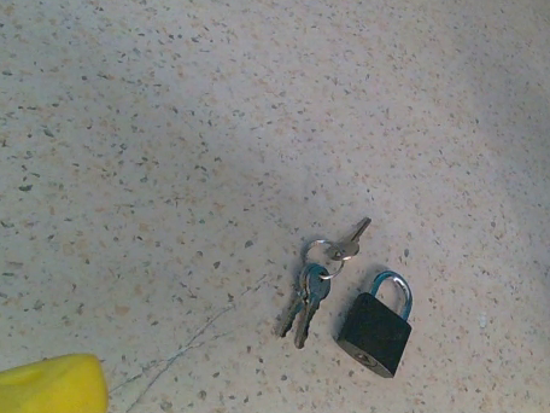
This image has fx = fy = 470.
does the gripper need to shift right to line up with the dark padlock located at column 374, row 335 yep
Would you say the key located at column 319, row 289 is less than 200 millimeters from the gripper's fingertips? yep
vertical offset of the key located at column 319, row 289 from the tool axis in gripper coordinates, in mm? Move 63 millimeters down.
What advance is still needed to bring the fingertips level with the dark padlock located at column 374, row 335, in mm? That'd be 104 millimeters.
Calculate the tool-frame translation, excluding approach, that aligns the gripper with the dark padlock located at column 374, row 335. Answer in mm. Move 18 millimeters right and 80 millimeters down.
